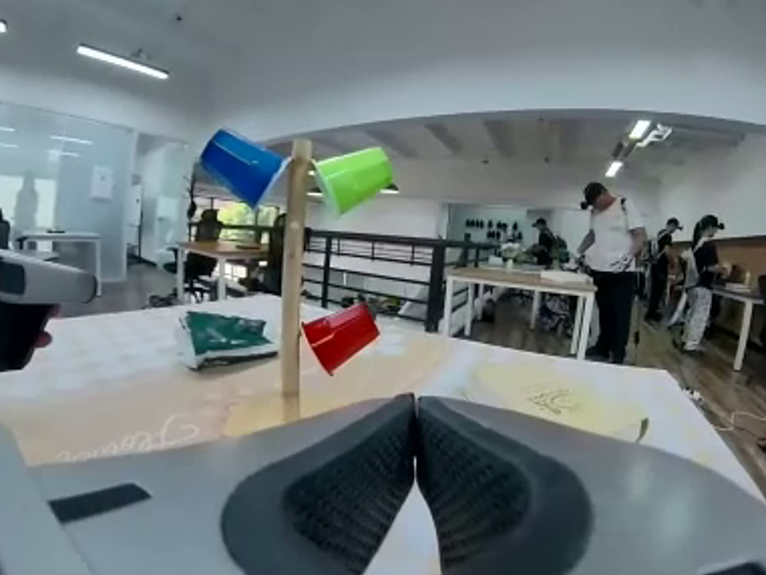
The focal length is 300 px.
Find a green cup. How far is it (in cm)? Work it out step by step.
Position in the image: (352, 177)
Edge pixels: (349, 155), (361, 202)
Span in the image = √((361 - 349)² + (202 - 155)²) = 49 px
Actual span ≈ 5.3 cm
Depth = focal length · actual span / span in the image = 300 · 5.3 / 49 = 32.4 cm
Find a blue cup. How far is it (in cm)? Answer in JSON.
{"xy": [236, 161], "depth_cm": 26.9}
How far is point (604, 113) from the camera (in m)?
2.29
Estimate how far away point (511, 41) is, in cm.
250.9
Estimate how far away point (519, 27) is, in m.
2.46
